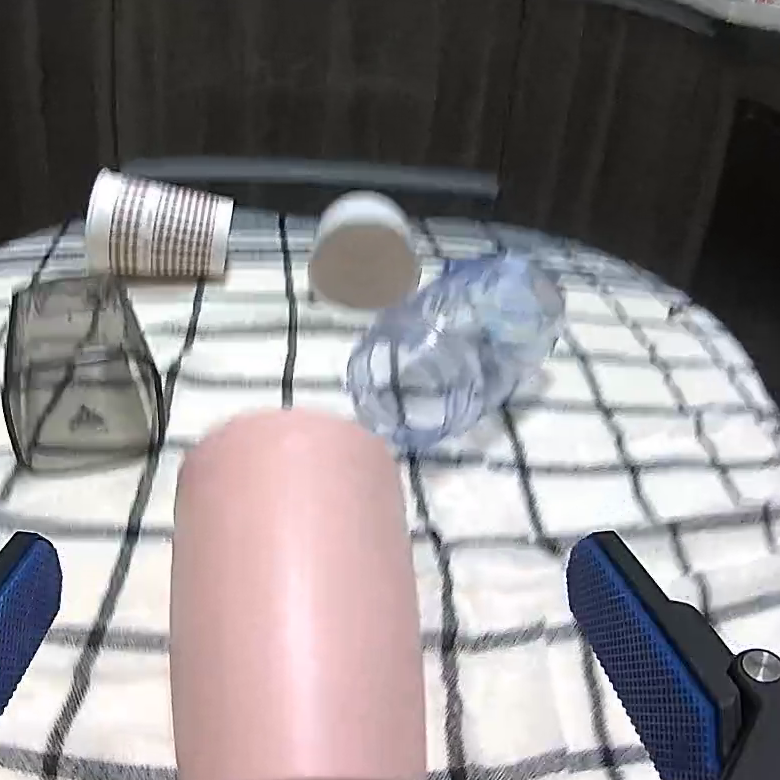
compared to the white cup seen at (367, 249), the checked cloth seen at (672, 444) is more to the right in this shot.
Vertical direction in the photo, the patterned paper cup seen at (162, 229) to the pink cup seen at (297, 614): down.
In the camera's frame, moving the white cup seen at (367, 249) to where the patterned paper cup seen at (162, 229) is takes 5.1 inches left, 0.8 inches up and 1.1 inches forward.
